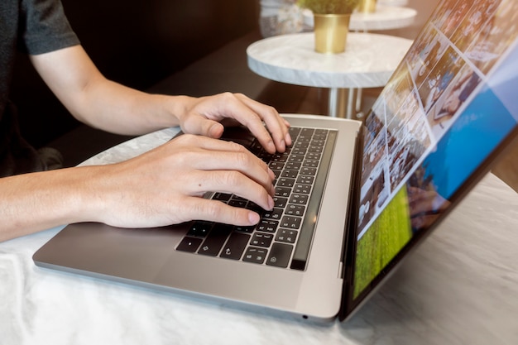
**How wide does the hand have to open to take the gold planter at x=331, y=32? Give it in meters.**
0.095 meters

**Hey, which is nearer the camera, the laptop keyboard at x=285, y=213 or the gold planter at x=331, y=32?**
The laptop keyboard

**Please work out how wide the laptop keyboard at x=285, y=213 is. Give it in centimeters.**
23.0 centimeters

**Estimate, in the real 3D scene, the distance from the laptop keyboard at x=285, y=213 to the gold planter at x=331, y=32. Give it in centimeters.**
97.4 centimeters

